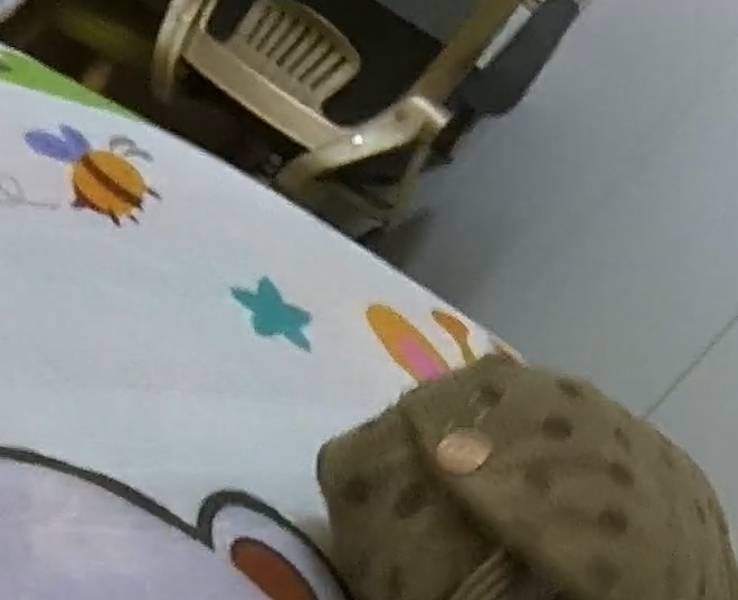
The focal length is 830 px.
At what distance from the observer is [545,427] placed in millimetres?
223

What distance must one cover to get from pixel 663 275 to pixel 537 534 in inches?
40.79

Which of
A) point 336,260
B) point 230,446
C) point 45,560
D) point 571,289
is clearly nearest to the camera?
point 45,560

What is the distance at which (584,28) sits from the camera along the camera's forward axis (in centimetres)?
150.6

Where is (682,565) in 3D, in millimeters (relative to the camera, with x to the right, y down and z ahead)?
(81, 65, 197)

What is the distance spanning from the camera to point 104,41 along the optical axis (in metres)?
1.442

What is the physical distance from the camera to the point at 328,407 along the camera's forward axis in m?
0.357

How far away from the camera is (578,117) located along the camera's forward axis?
56.29 inches

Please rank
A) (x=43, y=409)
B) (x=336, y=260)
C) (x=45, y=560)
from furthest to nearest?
1. (x=336, y=260)
2. (x=43, y=409)
3. (x=45, y=560)

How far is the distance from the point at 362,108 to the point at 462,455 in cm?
106.1

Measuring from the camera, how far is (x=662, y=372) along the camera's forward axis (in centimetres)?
109.5

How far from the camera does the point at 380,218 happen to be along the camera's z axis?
132.0cm

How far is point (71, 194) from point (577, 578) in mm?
269

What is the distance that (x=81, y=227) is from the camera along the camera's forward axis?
0.341m

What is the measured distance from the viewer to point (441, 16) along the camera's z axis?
134.5 cm

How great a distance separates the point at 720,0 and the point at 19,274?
1.274 m

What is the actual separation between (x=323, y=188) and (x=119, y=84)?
54.7cm

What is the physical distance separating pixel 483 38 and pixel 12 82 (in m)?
0.846

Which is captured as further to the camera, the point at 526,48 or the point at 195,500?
the point at 526,48

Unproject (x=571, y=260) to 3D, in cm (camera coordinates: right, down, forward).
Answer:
(32.0, -6.8, 131.9)

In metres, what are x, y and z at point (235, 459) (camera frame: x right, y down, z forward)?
(-0.046, 0.055, 0.287)

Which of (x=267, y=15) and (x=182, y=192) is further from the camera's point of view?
(x=267, y=15)

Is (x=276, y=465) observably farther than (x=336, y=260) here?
No
